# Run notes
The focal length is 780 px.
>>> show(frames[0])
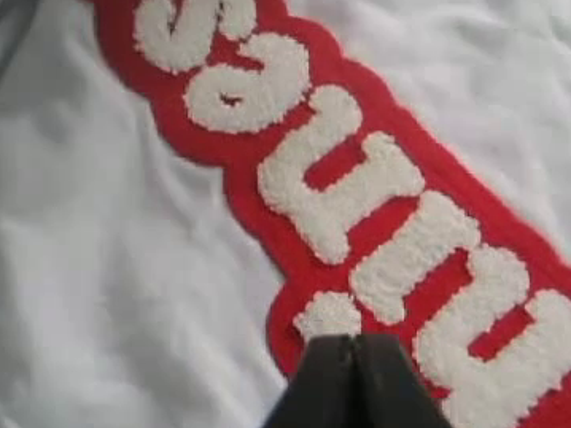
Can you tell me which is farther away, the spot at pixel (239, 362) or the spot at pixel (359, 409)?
The spot at pixel (239, 362) lies farther out.

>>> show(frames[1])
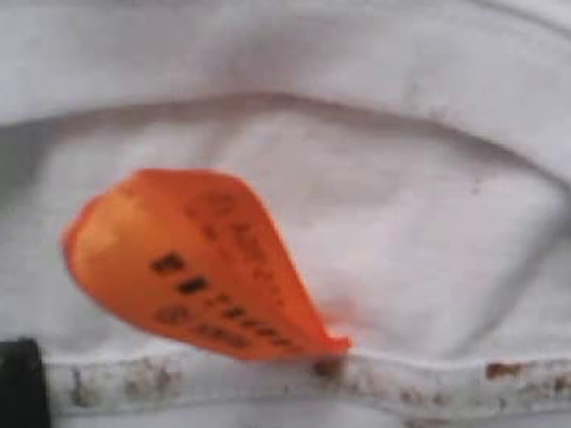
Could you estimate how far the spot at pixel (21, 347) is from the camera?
It's about 0.117 metres away.

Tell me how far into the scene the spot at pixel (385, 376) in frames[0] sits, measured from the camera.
Depth: 0.100 metres.

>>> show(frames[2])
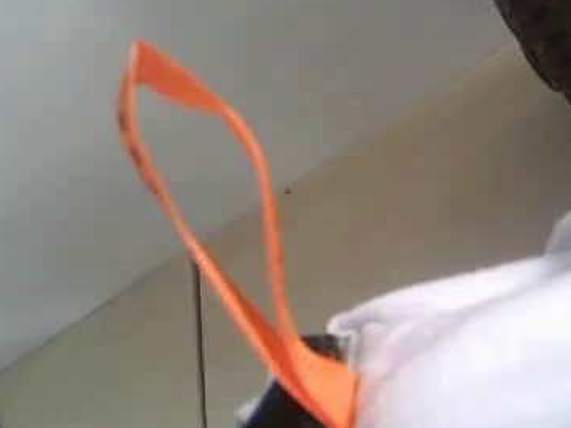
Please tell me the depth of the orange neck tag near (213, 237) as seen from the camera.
Estimated at 0.808 metres.

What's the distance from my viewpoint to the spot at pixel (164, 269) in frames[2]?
Somewhere near 0.832 metres.

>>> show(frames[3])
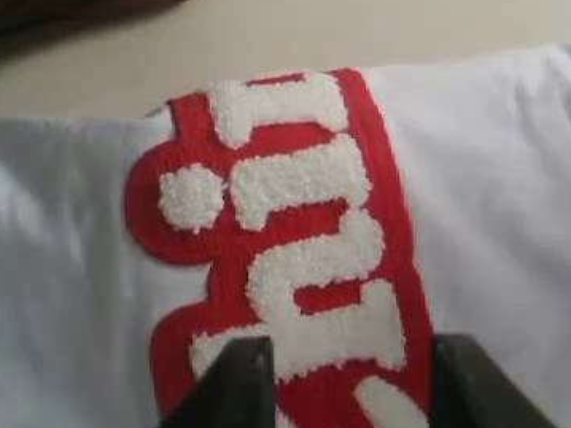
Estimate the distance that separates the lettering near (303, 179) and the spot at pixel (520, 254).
0.081 metres

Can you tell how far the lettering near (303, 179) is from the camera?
I'd say 0.260 metres.

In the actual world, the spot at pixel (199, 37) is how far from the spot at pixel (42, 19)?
0.055 metres

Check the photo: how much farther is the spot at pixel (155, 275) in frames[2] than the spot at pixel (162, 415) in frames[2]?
It's 0.120 metres farther away.

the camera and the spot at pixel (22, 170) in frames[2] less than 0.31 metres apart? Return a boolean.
false

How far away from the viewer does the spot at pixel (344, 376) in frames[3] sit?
About 0.245 metres.

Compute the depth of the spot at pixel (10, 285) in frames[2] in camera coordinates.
Around 0.826 metres.

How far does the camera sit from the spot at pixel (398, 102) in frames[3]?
Maybe 0.280 metres.

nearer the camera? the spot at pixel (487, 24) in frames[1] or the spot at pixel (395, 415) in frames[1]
The spot at pixel (487, 24) in frames[1].

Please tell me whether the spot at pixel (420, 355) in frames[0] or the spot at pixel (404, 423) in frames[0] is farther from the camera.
That's the spot at pixel (420, 355) in frames[0].

